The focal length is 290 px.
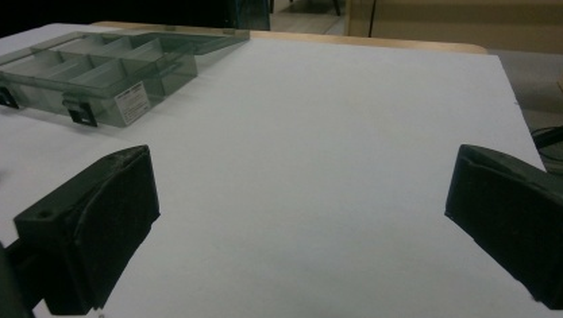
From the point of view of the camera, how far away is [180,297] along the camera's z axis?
0.146m

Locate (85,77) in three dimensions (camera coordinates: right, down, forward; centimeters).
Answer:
(-18.5, -7.7, 27.5)

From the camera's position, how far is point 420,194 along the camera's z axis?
18.6cm

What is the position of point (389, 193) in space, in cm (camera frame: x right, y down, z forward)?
(6.9, 2.2, 18.9)

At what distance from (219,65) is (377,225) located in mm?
300

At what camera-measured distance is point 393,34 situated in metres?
1.362

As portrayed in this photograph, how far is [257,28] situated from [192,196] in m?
1.961

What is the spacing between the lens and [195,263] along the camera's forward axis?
0.525 feet

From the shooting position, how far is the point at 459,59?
33.5cm

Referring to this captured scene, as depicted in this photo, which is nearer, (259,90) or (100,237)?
(100,237)

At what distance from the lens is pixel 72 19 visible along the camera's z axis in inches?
34.10

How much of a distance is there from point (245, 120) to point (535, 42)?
1.389 meters

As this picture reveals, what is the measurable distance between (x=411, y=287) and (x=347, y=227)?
0.045 metres

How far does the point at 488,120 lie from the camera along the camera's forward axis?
241 mm

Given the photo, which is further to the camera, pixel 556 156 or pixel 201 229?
pixel 556 156

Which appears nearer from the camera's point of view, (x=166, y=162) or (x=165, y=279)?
(x=165, y=279)

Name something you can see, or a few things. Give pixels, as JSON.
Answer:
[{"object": "box", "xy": [96, 68]}]

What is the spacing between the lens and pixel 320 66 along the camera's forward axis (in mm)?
356
